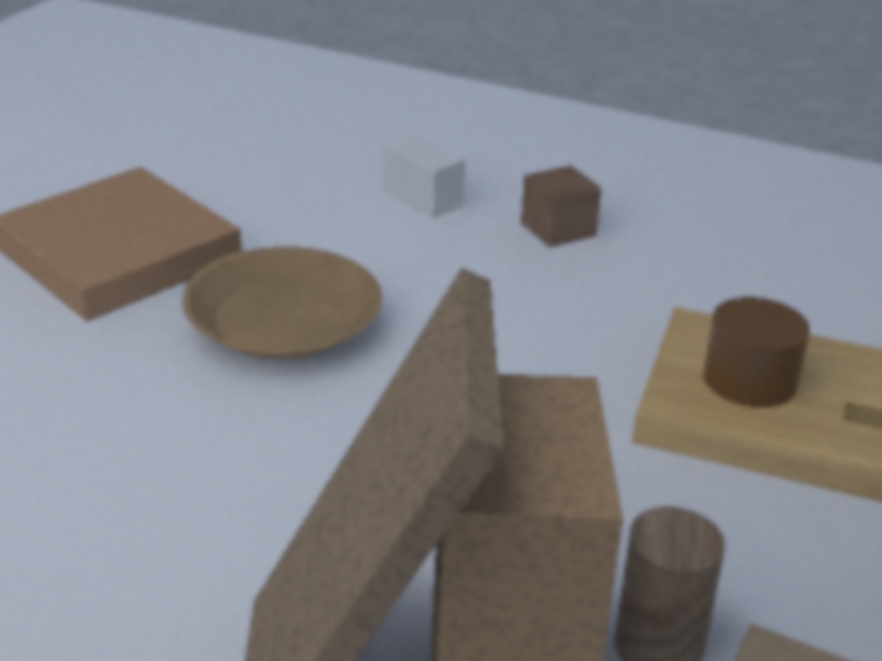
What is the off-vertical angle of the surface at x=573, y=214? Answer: 0 degrees
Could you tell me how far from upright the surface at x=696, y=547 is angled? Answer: 90 degrees
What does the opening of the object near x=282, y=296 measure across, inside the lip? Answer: 117mm
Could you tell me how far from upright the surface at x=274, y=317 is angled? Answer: 90 degrees
